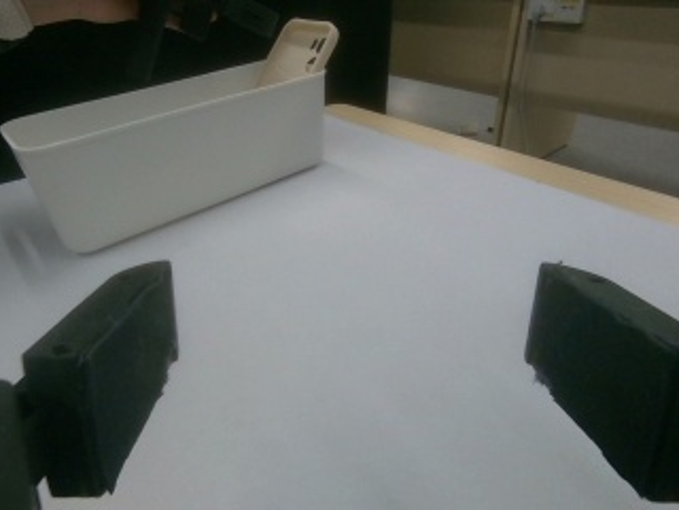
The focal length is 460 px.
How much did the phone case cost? I can't tell its price from the photo.
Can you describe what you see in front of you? My two dark gripper fingers are spread apart over a table with a white surface and a light wood-coloured edge. A long white bin stands toward the left, with a cream phone case sticking up out of its far end. Behind the table there is a dark area on the left and a beige panel with a pale floor on the right.
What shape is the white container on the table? A long, open-topped rectangular box
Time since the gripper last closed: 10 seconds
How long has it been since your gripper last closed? 10 seconds
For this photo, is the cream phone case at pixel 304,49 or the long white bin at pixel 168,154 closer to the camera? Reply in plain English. The long white bin, I think.
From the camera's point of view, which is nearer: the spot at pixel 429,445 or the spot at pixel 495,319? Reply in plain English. The spot at pixel 429,445 is the nearer one.
